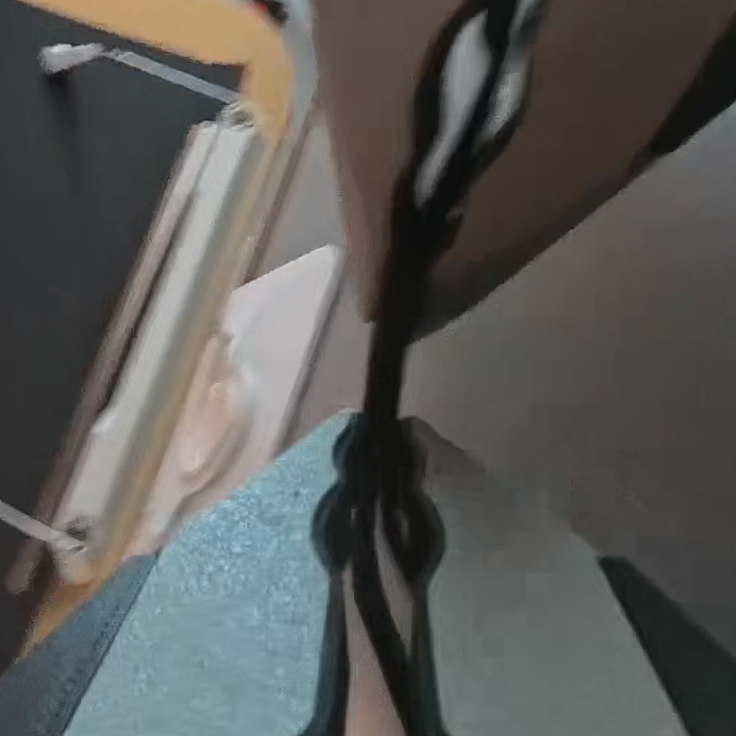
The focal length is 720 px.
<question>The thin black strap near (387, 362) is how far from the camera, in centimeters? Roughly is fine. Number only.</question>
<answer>14</answer>
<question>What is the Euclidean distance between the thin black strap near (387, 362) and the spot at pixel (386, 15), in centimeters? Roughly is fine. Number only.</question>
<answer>6</answer>
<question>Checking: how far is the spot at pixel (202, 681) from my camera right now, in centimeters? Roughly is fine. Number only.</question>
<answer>7</answer>
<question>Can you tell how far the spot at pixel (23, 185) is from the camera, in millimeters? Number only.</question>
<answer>329</answer>
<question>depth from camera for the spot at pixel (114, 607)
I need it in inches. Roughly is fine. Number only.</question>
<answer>3</answer>
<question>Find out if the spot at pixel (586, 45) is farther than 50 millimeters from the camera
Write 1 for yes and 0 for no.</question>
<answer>1</answer>
